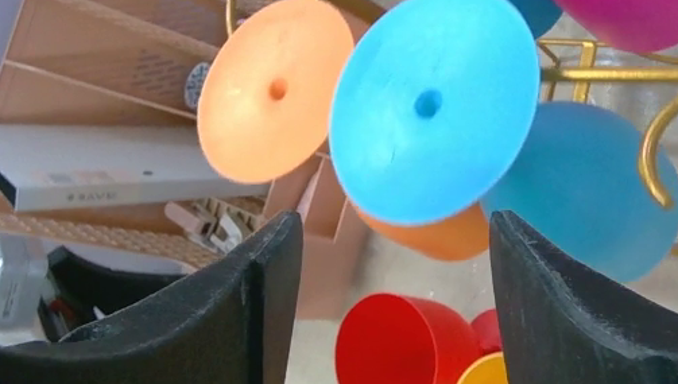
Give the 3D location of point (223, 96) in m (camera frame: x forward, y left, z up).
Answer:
(0.236, 0.045, 0.038)

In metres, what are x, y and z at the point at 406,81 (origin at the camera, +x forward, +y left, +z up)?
(0.180, -0.021, 0.035)

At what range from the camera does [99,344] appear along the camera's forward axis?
0.232 feet

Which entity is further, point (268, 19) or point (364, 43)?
point (268, 19)

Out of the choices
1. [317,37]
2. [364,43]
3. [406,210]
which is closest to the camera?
[406,210]

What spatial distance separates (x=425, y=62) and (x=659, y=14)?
0.142 meters

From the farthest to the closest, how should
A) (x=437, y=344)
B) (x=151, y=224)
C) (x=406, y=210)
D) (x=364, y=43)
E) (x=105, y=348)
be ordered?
(x=151, y=224), (x=437, y=344), (x=364, y=43), (x=406, y=210), (x=105, y=348)

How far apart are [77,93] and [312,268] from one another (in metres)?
0.343

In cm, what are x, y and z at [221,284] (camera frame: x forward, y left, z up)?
(9.8, 1.9, -1.5)

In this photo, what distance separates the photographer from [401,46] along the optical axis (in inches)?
7.21

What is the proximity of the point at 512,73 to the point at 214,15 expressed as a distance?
689 millimetres

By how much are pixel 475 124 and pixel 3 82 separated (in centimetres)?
62.5

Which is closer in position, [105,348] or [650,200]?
[105,348]

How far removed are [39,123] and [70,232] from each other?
0.411 feet

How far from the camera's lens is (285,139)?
215 mm

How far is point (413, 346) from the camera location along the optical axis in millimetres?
441

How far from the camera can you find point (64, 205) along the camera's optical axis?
0.481 m

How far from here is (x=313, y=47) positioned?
8.53 inches

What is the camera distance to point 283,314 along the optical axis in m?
0.127

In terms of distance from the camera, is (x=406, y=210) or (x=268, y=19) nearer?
(x=406, y=210)

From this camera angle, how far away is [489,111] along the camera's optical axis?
0.525 feet

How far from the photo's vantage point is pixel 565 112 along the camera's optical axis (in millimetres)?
220

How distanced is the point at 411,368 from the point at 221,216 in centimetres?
41.9
